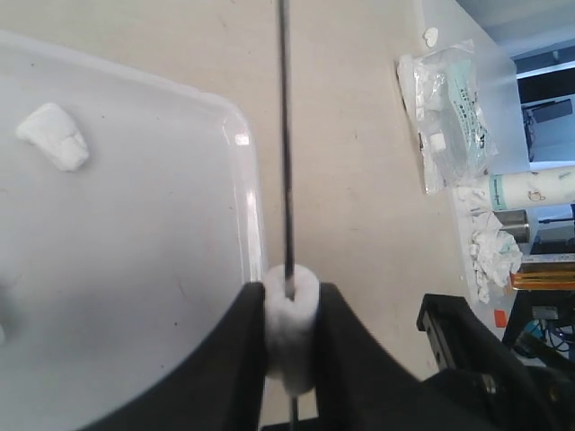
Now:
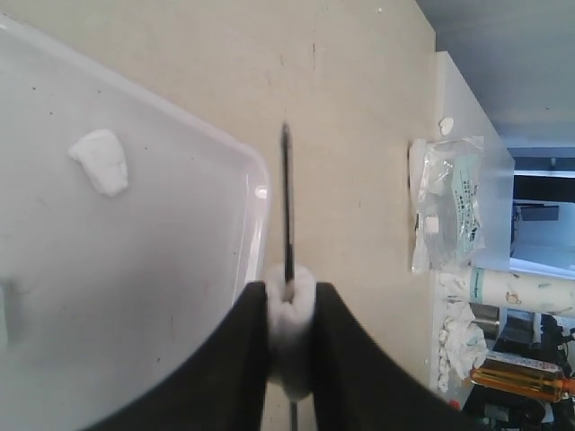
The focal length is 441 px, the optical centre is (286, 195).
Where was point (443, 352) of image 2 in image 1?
[477, 265]
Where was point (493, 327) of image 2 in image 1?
[523, 230]
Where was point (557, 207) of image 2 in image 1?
[569, 101]
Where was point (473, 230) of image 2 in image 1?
[482, 137]
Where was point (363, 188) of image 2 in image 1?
[355, 118]
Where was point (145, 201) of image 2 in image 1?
[117, 171]
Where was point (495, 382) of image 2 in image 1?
[538, 283]
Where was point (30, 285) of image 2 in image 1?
[14, 276]
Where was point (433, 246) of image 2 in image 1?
[443, 163]
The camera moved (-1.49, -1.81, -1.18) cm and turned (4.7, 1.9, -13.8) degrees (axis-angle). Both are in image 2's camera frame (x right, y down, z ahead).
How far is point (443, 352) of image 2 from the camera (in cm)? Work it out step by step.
In image 1: (477, 265)
Lens distortion: small
With the camera's turn undone = (477, 265) rotated by (-4.7, -1.9, 13.8) degrees = (437, 344)
Disparity in y = 344 - 352 = -8 px, too small to triangulate
Depth ≈ 82.2 cm
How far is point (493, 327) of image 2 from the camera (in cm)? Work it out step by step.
In image 1: (523, 230)
Lens distortion: small
With the camera's turn undone = (523, 230) rotated by (-4.7, -1.9, 13.8) degrees = (489, 319)
Disparity in y = 319 - 327 = -8 px, too small to triangulate
Depth ≈ 94.4 cm
